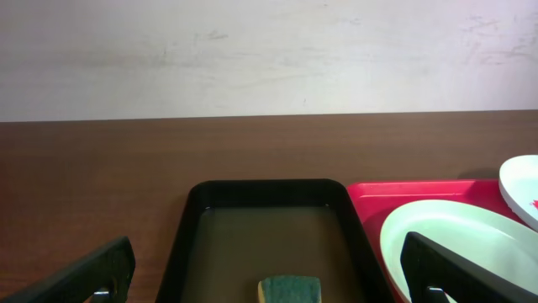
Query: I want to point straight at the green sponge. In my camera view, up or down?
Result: down
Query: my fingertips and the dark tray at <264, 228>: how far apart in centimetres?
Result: approximately 23.6 centimeters
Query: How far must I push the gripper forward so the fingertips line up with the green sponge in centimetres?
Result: approximately 8.3 centimeters
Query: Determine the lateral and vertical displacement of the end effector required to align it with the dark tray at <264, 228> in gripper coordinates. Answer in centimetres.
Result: left by 0.6 centimeters, down by 15.2 centimeters
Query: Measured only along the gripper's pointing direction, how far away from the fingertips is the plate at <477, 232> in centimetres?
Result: approximately 17.6 centimeters
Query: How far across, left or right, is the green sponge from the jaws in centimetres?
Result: right by 1.2 centimeters
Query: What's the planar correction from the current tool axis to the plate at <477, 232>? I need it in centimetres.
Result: right by 24.7 centimeters, down by 15.5 centimeters
